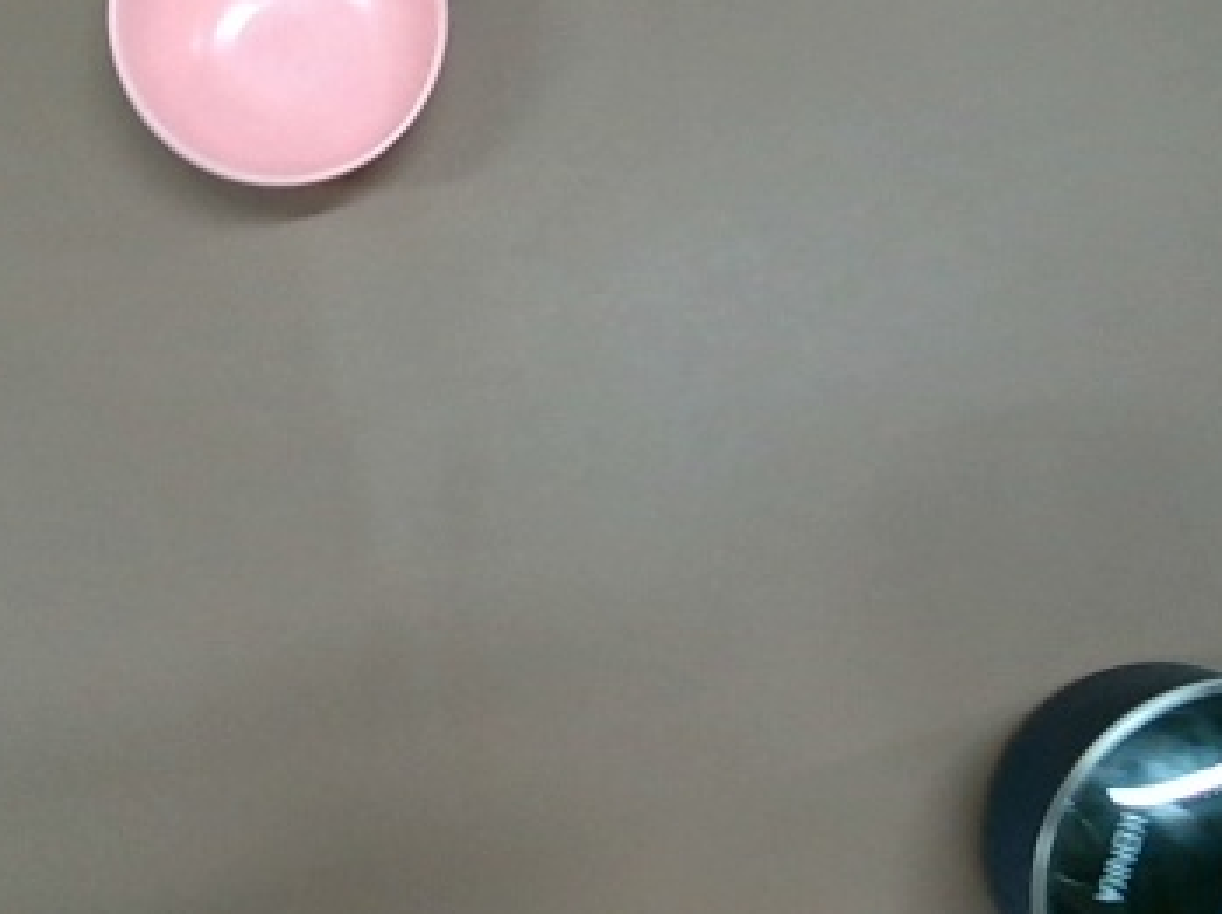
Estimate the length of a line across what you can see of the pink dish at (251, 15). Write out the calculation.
Actual size ≈ 13.6 cm
Endpoints: (110, 15), (446, 15)
Size in pixels = 446 − 110 = 336 px
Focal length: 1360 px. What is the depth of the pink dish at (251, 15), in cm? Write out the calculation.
Depth = focal length × actual size / size in pixels = 1360 × 13.6 / 336 = 55.0 cm
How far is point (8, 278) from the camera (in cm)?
59.5
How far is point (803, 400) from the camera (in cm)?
60.3
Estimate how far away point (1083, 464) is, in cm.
60.6
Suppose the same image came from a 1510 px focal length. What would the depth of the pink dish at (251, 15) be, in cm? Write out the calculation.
Depth = focal length × actual size / size in pixels = 1510 × 13.6 / 336 = 61.1 cm
